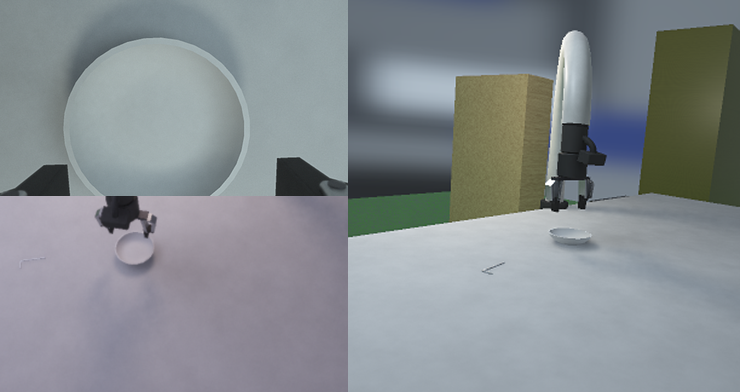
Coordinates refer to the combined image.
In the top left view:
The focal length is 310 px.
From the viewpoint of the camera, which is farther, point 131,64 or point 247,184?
point 247,184

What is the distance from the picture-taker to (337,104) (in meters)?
0.183

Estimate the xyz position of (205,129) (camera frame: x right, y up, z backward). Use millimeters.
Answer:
(18, -18, -179)

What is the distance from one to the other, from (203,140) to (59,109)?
8.4 cm

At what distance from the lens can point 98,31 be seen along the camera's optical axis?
0.565 feet

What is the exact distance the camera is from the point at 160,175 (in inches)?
7.17

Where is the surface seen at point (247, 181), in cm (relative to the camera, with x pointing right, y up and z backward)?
(4.4, -5.1, -19.0)

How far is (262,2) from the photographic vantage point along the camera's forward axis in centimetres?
17.1

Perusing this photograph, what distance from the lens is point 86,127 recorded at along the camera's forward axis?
0.170m

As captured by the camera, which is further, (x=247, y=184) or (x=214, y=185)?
(x=247, y=184)

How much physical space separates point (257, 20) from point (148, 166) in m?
0.103

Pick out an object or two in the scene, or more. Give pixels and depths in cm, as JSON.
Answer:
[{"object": "bowl", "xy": [157, 121], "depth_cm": 17.8}]

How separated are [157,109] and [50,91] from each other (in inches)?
2.42

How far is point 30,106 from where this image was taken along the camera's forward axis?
17.9 centimetres

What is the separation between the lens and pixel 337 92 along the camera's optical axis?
0.182 metres

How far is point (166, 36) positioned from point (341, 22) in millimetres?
98

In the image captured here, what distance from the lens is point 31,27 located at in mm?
171
